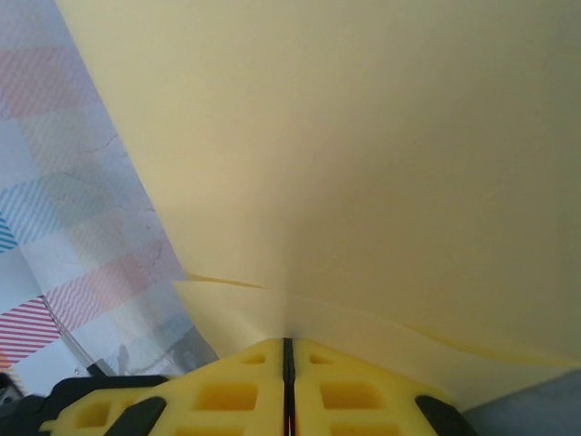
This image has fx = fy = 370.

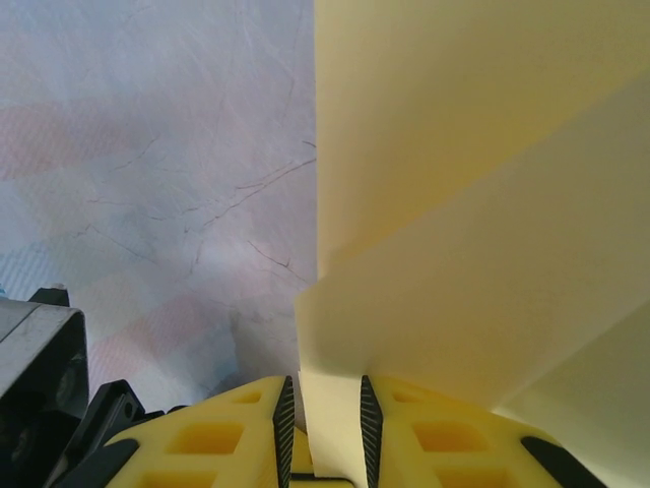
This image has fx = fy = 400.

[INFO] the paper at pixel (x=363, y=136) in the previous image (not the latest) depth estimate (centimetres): 6
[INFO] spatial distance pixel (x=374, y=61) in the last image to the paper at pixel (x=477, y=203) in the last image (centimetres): 3
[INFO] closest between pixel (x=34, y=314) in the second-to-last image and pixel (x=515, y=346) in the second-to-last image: pixel (x=515, y=346) in the second-to-last image
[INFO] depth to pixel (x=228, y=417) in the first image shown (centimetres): 6
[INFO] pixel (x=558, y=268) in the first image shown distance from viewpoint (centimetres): 4
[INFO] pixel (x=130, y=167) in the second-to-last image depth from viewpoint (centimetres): 12
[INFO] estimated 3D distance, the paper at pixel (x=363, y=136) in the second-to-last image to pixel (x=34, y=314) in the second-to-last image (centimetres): 68
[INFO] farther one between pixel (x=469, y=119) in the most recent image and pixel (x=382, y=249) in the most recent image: pixel (x=382, y=249) in the most recent image
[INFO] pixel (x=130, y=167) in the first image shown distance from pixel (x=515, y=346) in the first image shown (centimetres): 11
